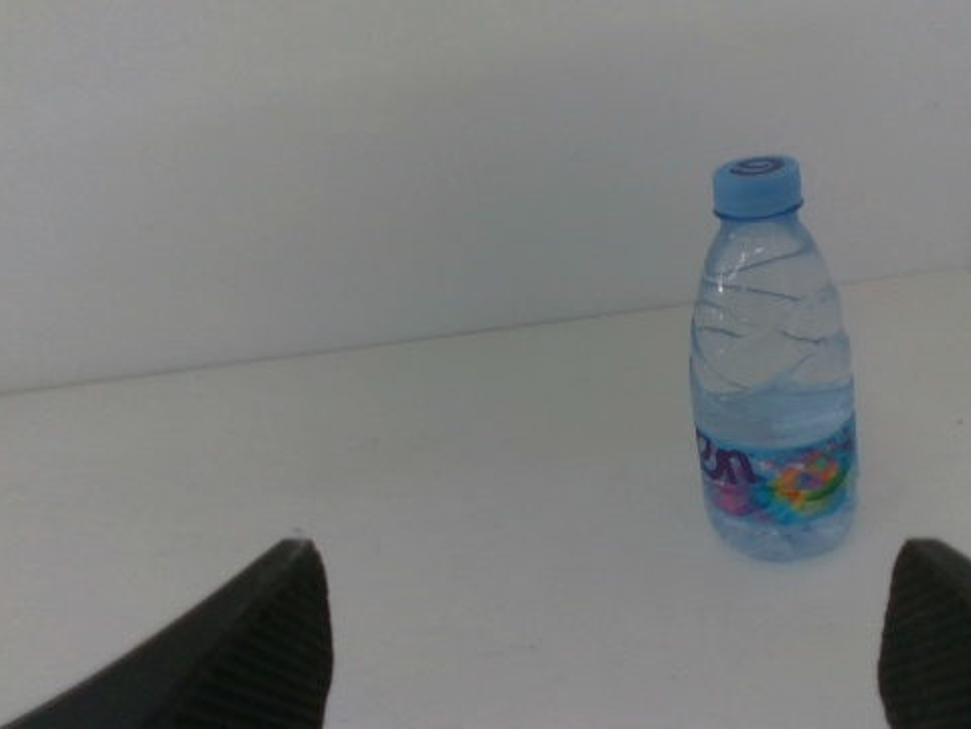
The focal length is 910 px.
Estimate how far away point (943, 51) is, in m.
0.54
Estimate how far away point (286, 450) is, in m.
0.52
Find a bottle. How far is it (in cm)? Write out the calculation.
Location: (771, 383)
Edges: (746, 158), (791, 557)
Size in pixels = √((791 − 746)² + (557 − 158)²) = 402 px
Real size ≈ 15.9 cm
Depth = focal length × real size ÷ size in pixels = 910 × 15.9 ÷ 402 = 36.0 cm
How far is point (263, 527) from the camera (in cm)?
45.8
